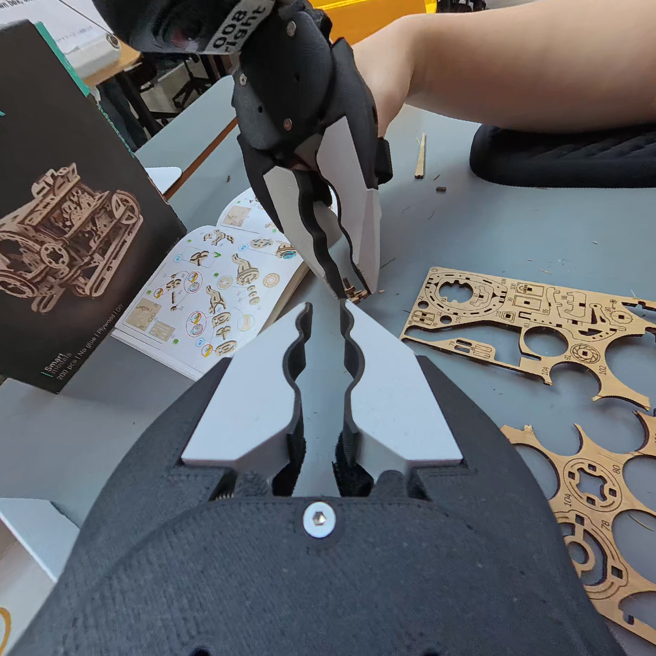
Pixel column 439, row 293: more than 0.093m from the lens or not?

Yes

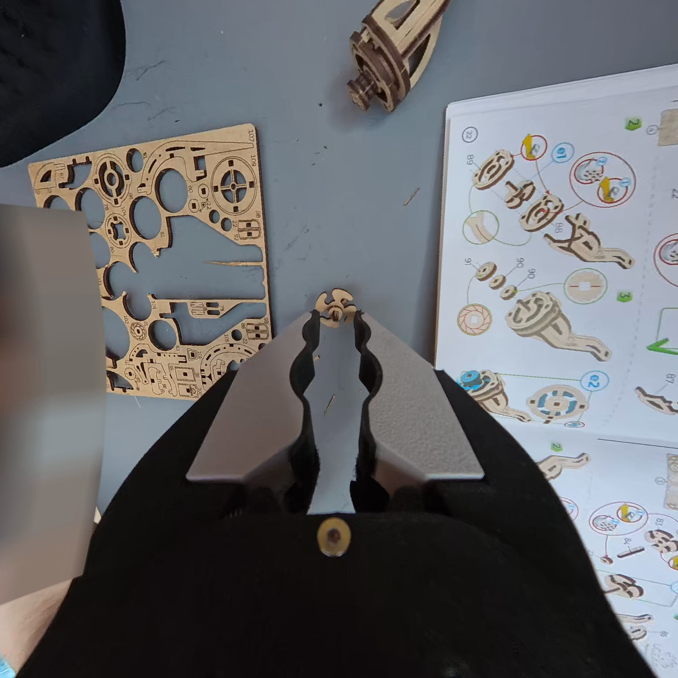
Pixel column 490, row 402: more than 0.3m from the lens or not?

No

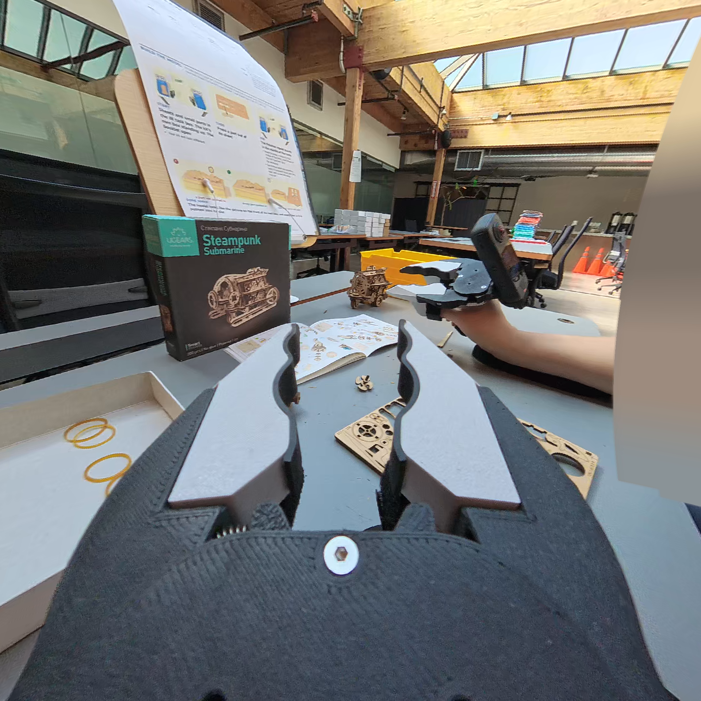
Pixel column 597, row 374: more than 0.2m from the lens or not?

Yes

